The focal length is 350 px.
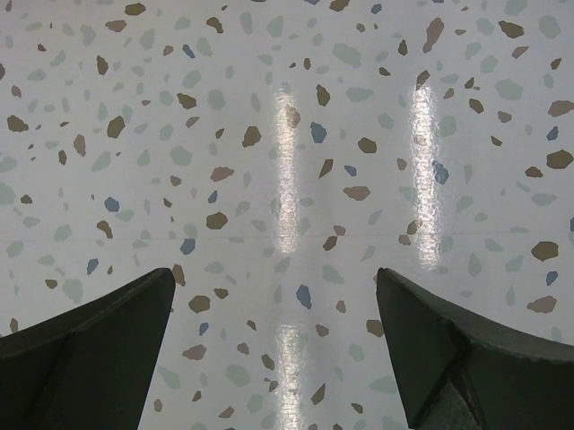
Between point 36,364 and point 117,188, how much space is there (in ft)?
0.890

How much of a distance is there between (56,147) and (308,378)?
1.004 feet

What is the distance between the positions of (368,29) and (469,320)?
0.903 feet

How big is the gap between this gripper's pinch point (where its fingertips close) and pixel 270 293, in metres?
0.144

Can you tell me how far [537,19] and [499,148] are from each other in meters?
0.108

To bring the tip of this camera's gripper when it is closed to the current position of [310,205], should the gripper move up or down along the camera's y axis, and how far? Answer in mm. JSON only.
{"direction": "up", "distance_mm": 34}

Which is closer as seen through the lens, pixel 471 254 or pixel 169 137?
pixel 471 254

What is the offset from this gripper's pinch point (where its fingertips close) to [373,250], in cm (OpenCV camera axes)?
(7.2, 0.1, 13.0)

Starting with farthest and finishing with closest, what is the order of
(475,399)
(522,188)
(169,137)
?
1. (169,137)
2. (522,188)
3. (475,399)

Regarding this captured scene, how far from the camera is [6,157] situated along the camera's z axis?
32.8cm

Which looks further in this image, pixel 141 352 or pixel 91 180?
pixel 91 180

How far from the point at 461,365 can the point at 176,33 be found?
34.3 centimetres

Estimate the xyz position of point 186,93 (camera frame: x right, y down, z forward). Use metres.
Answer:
(-0.094, -0.111, 0.309)

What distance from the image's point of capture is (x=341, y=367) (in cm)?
27.5

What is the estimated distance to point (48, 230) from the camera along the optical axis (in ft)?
1.039

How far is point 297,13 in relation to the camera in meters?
0.301

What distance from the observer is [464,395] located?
0.076m

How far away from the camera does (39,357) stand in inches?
2.70

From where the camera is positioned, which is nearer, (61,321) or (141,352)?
(61,321)

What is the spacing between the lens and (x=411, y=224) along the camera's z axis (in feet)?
0.906

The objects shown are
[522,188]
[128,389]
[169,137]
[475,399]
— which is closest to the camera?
[475,399]

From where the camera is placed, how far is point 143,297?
0.117 m

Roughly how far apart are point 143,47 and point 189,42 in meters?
0.044

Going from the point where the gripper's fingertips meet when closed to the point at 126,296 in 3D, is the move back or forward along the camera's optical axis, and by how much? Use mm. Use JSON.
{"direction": "back", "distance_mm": 41}

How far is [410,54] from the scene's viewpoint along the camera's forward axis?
0.286 meters

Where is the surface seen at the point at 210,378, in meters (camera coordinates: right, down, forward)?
(-0.068, 0.133, 0.288)

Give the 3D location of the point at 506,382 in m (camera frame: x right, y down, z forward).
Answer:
(0.038, 0.029, 0.061)
